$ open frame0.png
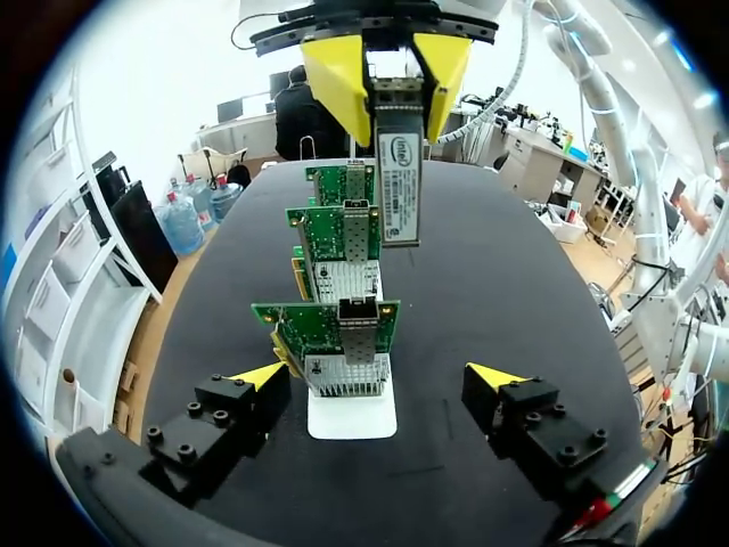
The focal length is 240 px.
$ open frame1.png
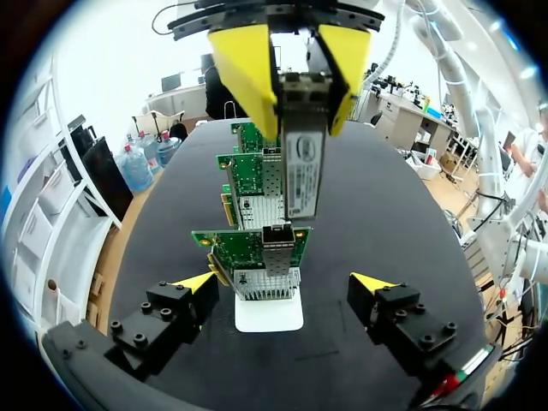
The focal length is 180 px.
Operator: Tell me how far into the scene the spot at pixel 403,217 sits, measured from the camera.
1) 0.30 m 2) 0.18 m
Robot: 1
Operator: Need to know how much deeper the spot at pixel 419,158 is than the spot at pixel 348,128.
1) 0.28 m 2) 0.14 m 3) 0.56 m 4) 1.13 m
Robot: 4
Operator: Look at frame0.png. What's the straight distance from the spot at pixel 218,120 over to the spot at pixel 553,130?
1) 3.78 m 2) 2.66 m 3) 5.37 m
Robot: 1
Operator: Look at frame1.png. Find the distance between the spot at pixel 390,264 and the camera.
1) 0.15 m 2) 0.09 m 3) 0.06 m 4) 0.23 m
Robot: 4
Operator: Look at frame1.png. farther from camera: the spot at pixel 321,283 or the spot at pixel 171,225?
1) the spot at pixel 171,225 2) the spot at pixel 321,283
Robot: 1
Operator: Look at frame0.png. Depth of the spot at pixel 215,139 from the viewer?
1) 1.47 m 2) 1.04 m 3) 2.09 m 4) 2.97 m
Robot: 3
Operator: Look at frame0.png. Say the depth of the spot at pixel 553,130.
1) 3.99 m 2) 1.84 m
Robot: 2
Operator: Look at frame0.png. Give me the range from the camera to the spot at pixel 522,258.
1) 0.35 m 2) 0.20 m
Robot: 1
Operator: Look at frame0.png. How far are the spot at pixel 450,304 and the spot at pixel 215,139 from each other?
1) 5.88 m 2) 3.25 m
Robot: 2
